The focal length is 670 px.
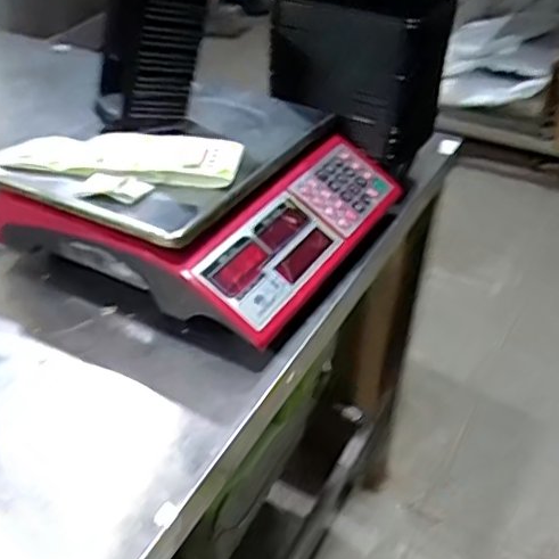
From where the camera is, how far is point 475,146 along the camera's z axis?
2606 millimetres

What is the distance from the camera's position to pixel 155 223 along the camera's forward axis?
0.566 meters

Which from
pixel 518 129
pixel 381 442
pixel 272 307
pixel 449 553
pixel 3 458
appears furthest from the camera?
pixel 518 129

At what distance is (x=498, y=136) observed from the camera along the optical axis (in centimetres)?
254.4

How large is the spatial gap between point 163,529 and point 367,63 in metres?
0.493

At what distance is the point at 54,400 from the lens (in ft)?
1.775

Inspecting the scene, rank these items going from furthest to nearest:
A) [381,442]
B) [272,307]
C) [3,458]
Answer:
[381,442] → [272,307] → [3,458]

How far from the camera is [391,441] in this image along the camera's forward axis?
4.848ft

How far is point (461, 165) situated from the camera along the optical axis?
2627 millimetres

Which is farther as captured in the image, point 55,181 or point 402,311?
point 402,311

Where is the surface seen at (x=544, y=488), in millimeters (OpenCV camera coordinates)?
(596, 471, 1481)

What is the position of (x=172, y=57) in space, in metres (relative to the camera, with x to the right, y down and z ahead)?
(-0.099, -0.206, 0.628)

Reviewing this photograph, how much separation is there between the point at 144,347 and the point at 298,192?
0.717 ft

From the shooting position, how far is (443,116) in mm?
2582

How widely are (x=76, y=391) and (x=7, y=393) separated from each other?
56mm

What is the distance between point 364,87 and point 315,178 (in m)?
0.111

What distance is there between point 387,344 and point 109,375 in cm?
87.2

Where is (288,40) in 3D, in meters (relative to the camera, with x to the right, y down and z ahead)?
(0.010, -0.256, 0.724)

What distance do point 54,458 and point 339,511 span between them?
1004 millimetres

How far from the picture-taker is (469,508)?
1.434m

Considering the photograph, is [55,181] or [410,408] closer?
[55,181]

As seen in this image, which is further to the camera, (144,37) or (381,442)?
(381,442)

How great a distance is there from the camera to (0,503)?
47.7cm
